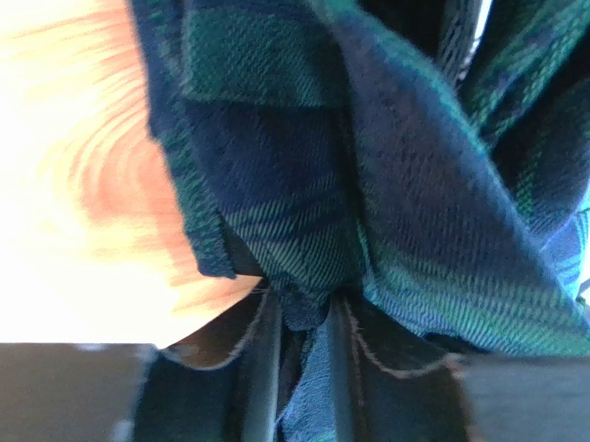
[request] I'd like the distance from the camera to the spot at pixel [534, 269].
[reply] About 0.095 metres.
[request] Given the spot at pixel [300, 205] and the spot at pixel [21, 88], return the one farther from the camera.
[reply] The spot at pixel [300, 205].
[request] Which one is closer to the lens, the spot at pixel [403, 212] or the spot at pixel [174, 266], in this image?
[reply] The spot at pixel [403, 212].
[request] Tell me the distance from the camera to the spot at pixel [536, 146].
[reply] About 0.114 metres.
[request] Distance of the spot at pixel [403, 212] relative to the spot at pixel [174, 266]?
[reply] About 0.071 metres.
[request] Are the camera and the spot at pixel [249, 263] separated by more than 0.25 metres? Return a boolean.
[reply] False
